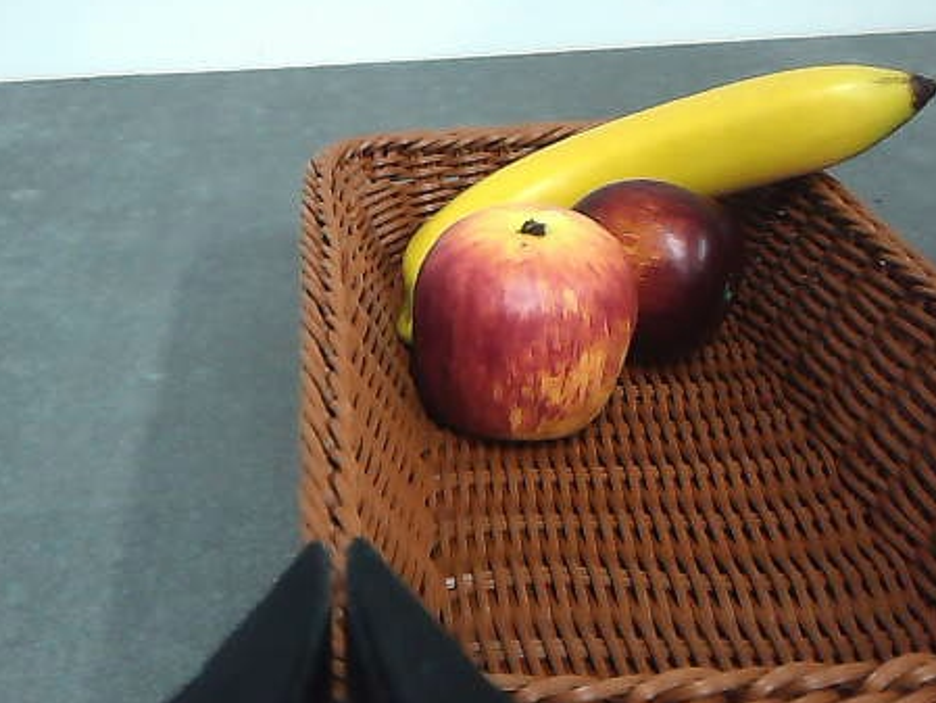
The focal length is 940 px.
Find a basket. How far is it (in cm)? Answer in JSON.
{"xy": [699, 676], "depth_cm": 18.7}
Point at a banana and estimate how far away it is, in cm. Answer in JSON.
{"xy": [678, 153], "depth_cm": 34.9}
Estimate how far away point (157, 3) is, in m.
0.67
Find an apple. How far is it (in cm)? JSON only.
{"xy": [522, 326], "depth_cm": 27.6}
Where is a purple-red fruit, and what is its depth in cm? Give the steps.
Location: (668, 263)
Endpoints: (640, 183), (701, 331)
Apparent size = √((701 − 640)² + (331 − 183)²) = 160 px
Real size ≈ 5.6 cm
Depth = focal length × real size / apparent size = 940 × 5.6 / 160 = 32.9 cm
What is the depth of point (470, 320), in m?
0.28
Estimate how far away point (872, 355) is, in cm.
29.8
